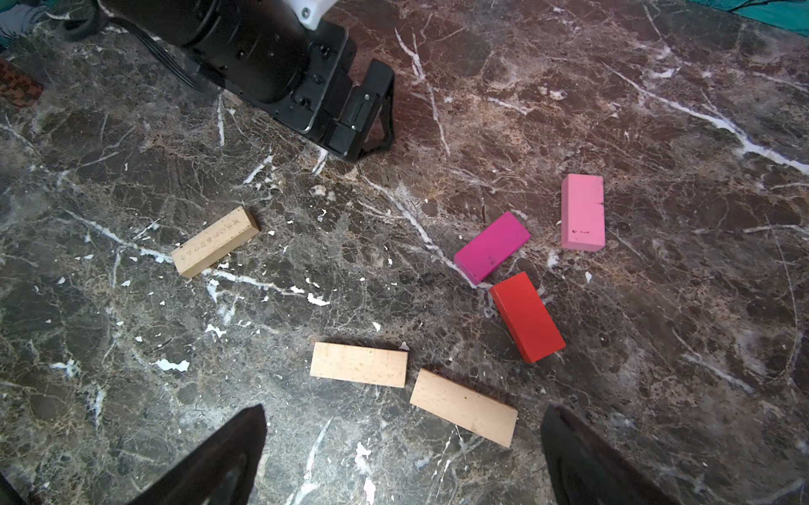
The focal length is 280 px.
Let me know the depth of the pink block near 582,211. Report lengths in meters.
0.239

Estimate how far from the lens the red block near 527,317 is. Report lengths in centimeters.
22.1

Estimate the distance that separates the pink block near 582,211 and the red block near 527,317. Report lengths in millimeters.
98

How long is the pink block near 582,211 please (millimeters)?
63

